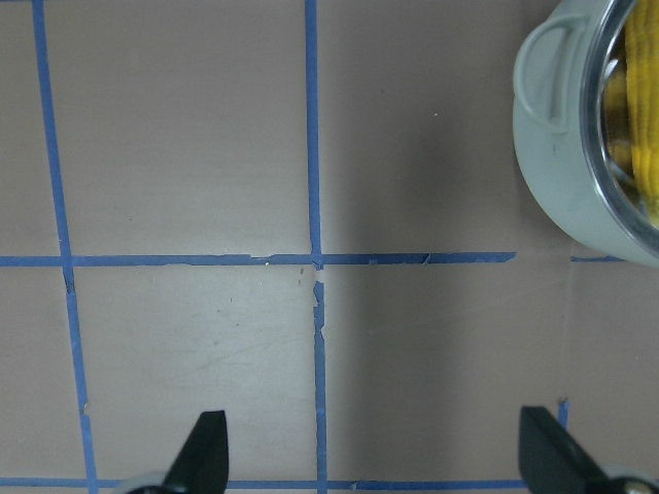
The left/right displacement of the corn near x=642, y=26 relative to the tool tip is 205 mm right.
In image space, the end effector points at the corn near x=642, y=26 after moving up.
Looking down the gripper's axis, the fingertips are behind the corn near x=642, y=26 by 200 mm.
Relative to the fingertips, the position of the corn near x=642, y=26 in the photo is higher.
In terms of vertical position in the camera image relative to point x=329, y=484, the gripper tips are further up.
